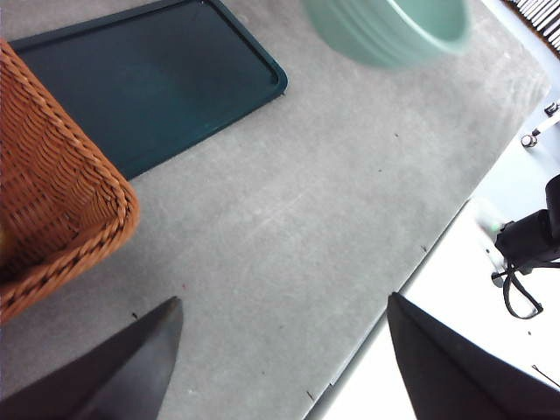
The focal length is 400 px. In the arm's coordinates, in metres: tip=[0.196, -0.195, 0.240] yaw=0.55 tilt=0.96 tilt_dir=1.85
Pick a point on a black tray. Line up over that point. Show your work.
Black tray: at (152, 78)
Going straight down, the gripper lands at: (185, 393)
Offset right in the picture ≈ -0.073 m
Offset up in the picture ≈ 0.286 m
Picture right, in the arm's axes = (cos(yaw), sin(yaw)) = (cos(0.55), sin(0.55)) = (0.853, 0.523)
Picture up, in the arm's axes = (-sin(yaw), cos(yaw)) = (-0.523, 0.853)
Move = offset right × picture right + offset up × picture up = -0.073 × (0.853, 0.523) + 0.286 × (-0.523, 0.853) = (-0.212, 0.206) m
Goal = tip + move = (0.196, -0.195) + (-0.212, 0.206) = (-0.016, 0.011) m
Length of the move = √((-0.212)² + 0.206²) = 0.296 m
Already lined up (within 0.02 m)? 0.296 ≥ 0.02, so no
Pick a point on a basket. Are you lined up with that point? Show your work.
Basket: at (68, 207)
Going straight down, the gripper lands at: (185, 393)
Offset right in the picture ≈ -0.108 m
Offset up in the picture ≈ 0.121 m
Picture right, in the arm's axes = (cos(yaw), sin(yaw)) = (cos(0.55), sin(0.55)) = (0.853, 0.523)
Picture up, in the arm's axes = (-sin(yaw), cos(yaw)) = (-0.523, 0.853)
Move = offset right × picture right + offset up × picture up = -0.108 × (0.853, 0.523) + 0.121 × (-0.523, 0.853) = (-0.155, 0.047) m
Goal = tip + move = (0.196, -0.195) + (-0.155, 0.047) = (0.041, -0.148) m
Length of the move = √((-0.155)² + 0.047²) = 0.162 m
Lined up (within 0.02 m)? 0.162 ≥ 0.02, so no
